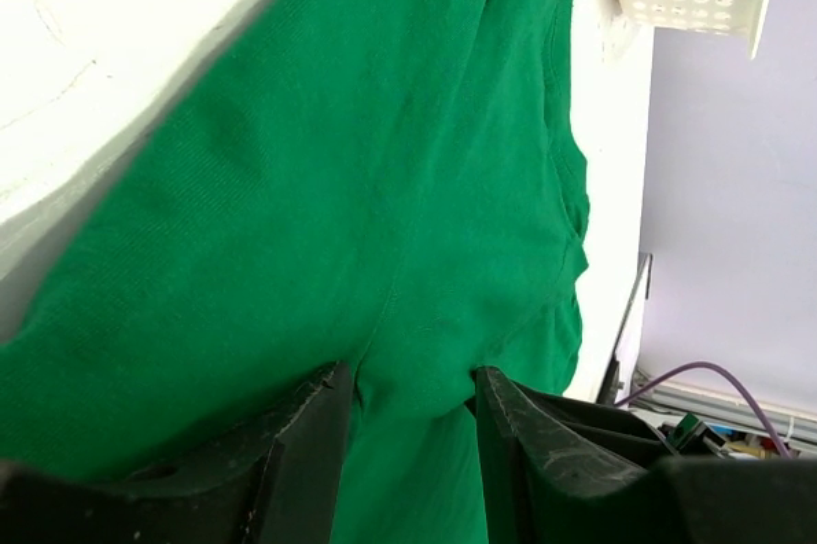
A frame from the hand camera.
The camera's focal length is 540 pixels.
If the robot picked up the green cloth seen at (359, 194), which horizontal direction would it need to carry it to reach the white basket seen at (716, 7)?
right
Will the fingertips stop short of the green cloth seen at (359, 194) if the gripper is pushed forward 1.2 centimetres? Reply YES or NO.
YES
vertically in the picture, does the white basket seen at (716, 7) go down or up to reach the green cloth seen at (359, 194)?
down
